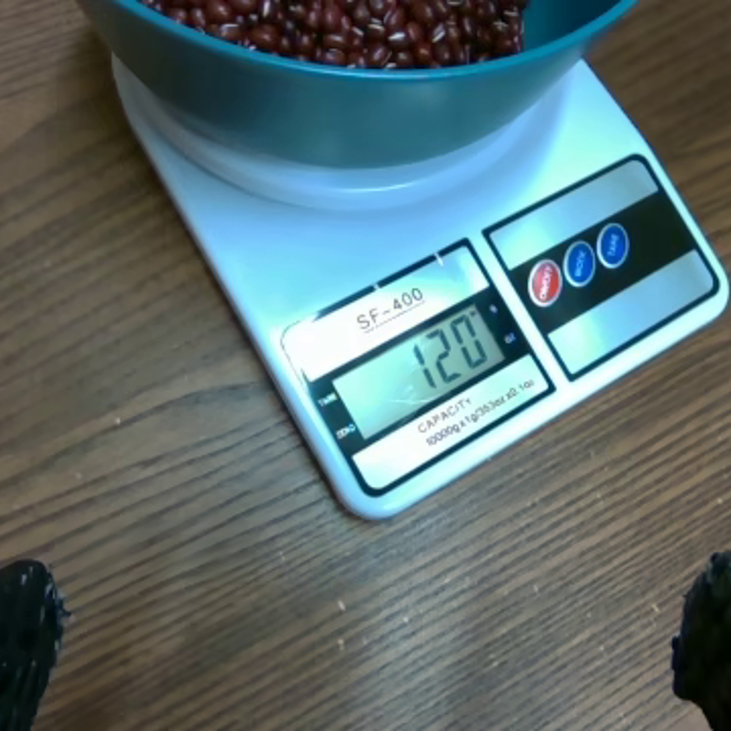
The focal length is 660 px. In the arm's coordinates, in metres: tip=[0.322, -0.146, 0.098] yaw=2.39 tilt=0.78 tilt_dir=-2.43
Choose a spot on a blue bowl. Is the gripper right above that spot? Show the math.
Blue bowl: at (283, 108)
Spot straight below the gripper: (338, 592)
Offset right in the picture ≈ -0.020 m
Offset up in the picture ≈ 0.099 m
Picture right, in the arm's axes = (cos(yaw), sin(yaw)) = (cos(2.39), sin(2.39)) = (-0.731, 0.683)
Picture up, in the arm's axes = (-sin(yaw), cos(yaw)) = (-0.683, -0.731)
Move = offset right × picture right + offset up × picture up = -0.020 × (-0.731, 0.683) + 0.099 × (-0.683, -0.731) = (-0.053, -0.086) m
New position = tip + move = (0.322, -0.146) + (-0.053, -0.086) = (0.269, -0.232) m
Distance to move = √((-0.053)² + (-0.086)²) = 0.101 m
Lined up (within 0.02 m)? 0.101 ≥ 0.02, so no
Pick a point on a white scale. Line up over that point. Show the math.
White scale: at (453, 285)
Spot straight below the gripper: (338, 592)
Offset right in the picture ≈ 0.031 m
Offset up in the picture ≈ 0.091 m
Picture right, in the arm's axes = (cos(yaw), sin(yaw)) = (cos(2.39), sin(2.39)) = (-0.731, 0.683)
Picture up, in the arm's axes = (-sin(yaw), cos(yaw)) = (-0.683, -0.731)
Move = offset right × picture right + offset up × picture up = 0.031 × (-0.731, 0.683) + 0.091 × (-0.683, -0.731) = (-0.085, -0.045) m
New position = tip + move = (0.322, -0.146) + (-0.085, -0.045) = (0.237, -0.191) m
Distance to move = √((-0.085)² + (-0.045)²) = 0.096 m
Lined up before the move (within 0.02 m)? 0.096 ≥ 0.02, so no
